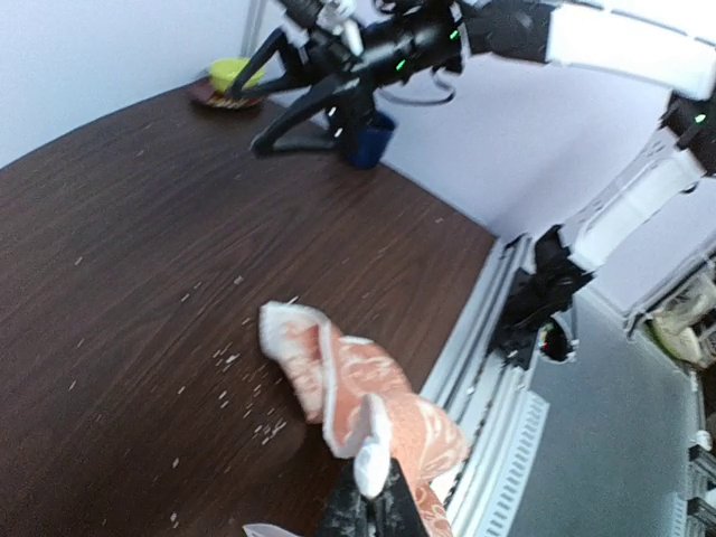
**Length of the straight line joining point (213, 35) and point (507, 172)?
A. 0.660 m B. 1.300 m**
A.

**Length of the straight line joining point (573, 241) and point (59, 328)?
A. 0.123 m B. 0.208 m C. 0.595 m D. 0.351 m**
C.

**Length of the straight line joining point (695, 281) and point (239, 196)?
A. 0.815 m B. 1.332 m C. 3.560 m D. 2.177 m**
A.

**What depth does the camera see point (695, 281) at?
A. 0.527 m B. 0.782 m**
A.

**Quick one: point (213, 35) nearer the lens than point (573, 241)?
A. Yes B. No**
B.

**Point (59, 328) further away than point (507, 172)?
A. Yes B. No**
B.

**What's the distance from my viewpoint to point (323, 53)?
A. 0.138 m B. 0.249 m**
B.

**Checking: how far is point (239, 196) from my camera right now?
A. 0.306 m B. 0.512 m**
B.

